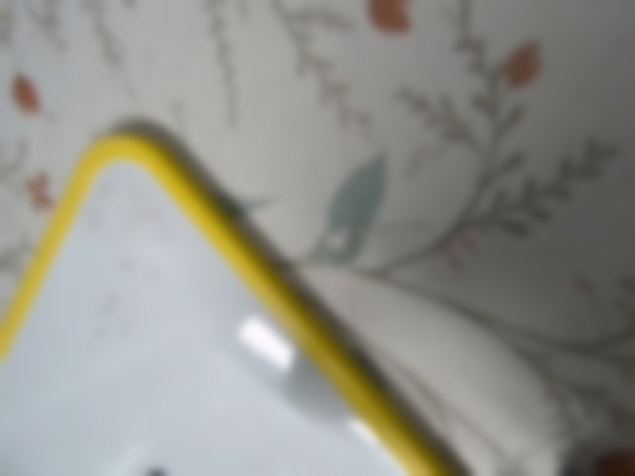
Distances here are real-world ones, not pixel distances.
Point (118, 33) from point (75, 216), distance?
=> 0.049 m
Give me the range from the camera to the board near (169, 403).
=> 0.136 m
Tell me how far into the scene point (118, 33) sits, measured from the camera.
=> 0.119 m
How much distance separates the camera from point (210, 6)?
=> 0.105 m
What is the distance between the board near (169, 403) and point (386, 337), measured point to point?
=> 0.071 m
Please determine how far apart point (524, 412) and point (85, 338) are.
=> 0.125 m
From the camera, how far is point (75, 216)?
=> 0.138 m
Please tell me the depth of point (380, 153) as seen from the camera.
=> 0.093 m
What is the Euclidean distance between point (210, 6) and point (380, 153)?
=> 0.050 m
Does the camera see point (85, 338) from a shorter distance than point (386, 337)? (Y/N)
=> N
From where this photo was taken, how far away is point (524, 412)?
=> 0.088 m
